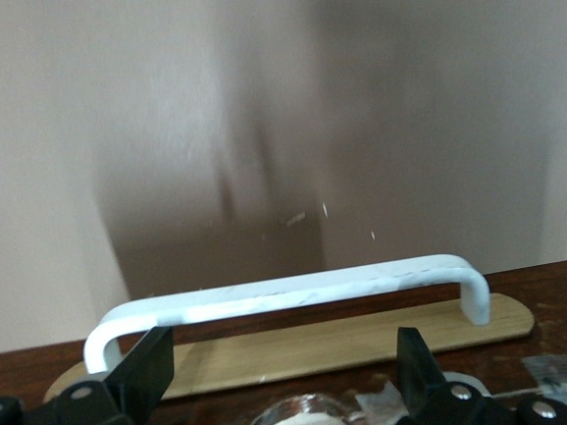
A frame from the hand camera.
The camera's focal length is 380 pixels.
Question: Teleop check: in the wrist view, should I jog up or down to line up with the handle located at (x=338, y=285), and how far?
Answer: 0.023 m up.

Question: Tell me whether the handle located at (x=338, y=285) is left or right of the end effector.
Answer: Right.

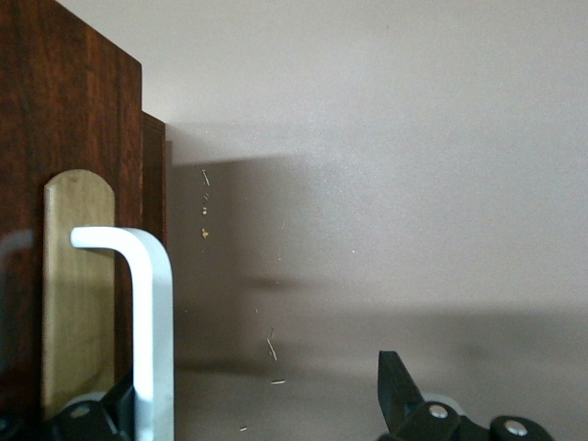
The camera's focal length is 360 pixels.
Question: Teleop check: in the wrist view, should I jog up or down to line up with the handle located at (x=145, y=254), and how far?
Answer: 0.056 m up.

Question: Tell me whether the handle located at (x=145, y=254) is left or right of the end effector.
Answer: Left.

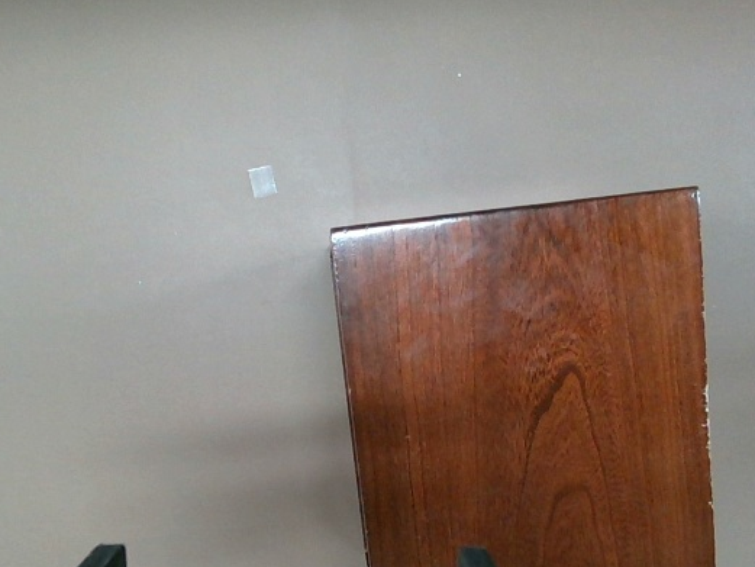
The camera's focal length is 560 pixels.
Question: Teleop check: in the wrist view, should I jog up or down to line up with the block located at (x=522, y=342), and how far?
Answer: 0.046 m up.

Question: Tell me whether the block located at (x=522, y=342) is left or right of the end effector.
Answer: Right.

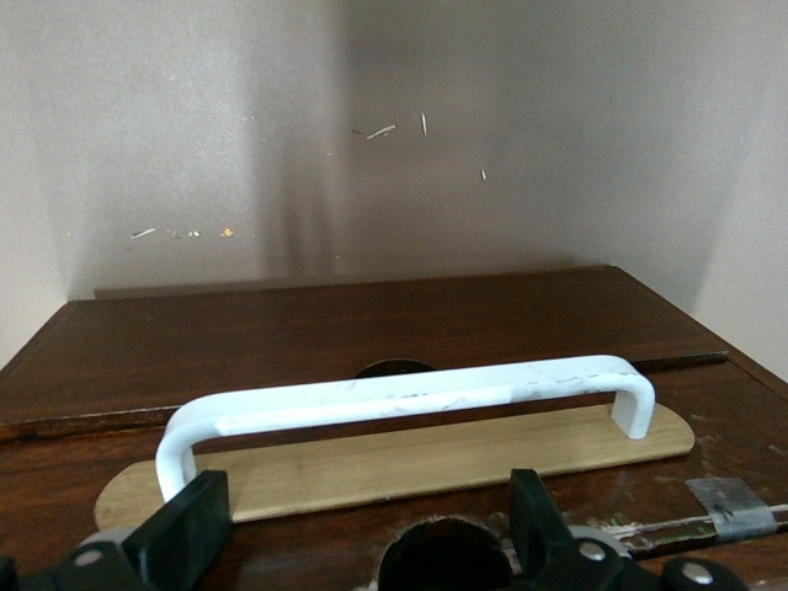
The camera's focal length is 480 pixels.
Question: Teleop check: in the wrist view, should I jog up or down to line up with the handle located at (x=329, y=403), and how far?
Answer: 0.034 m up.

